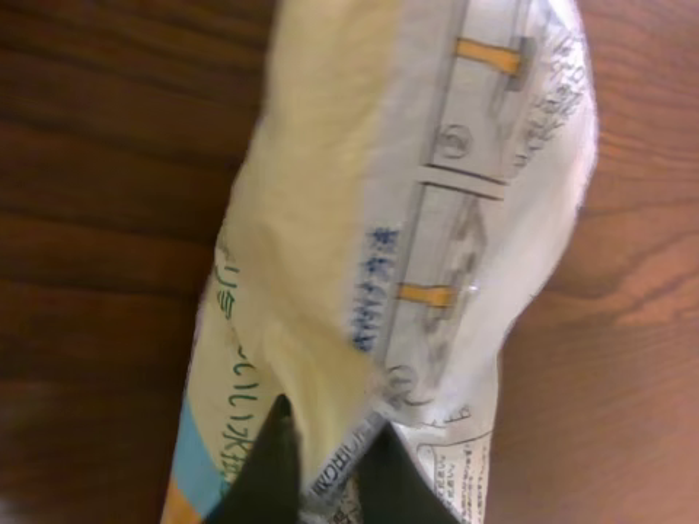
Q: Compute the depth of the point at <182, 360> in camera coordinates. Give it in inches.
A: It's 5 inches away.
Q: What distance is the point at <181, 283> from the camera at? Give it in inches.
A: 4 inches or so.
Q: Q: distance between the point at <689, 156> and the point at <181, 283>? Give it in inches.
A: Estimated: 12 inches.
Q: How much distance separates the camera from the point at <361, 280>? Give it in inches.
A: That's 3 inches.
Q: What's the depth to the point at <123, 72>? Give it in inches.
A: Close to 4 inches.
